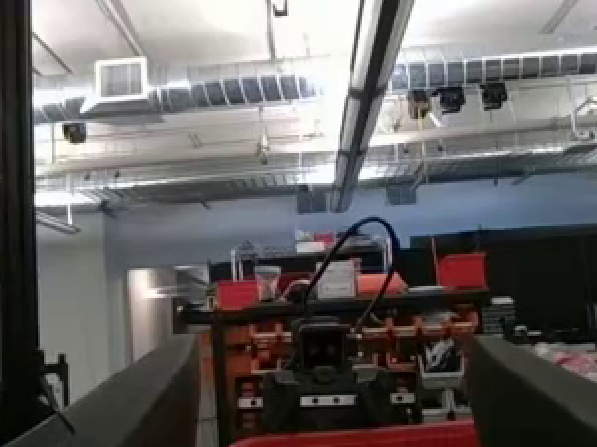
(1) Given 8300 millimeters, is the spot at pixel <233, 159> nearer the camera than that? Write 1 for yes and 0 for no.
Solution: 1
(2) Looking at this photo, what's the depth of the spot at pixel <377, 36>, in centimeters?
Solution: 273.6
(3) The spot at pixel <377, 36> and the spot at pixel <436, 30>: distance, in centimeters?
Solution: 165.1
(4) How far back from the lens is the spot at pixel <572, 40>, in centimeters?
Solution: 416.3
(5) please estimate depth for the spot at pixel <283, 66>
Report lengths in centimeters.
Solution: 430.4
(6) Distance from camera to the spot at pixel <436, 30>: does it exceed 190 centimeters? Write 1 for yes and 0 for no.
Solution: 1
